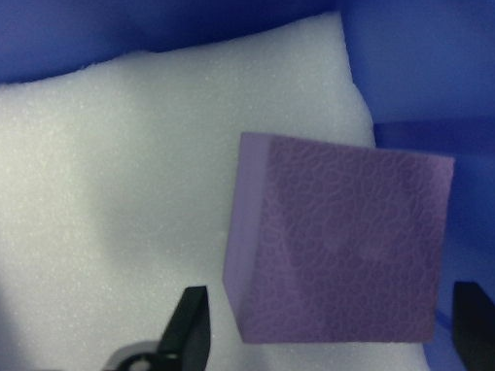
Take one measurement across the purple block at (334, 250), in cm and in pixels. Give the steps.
True span ≈ 5.9 cm
Endpoints: (323, 342), (347, 145)
Span in the image = sqrt((347 - 323)^2 + (342 - 145)^2) = 198 px
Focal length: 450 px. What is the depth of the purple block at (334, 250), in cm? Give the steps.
Depth = focal length * true span / span in the image = 450 * 5.9 / 198 = 13.4 cm
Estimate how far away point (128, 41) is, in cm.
17.1
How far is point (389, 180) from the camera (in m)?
0.137
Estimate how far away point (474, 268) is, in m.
0.157
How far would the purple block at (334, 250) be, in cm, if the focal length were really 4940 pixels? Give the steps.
Depth = focal length * true span / span in the image = 4940 * 5.9 / 198 = 147.2 cm
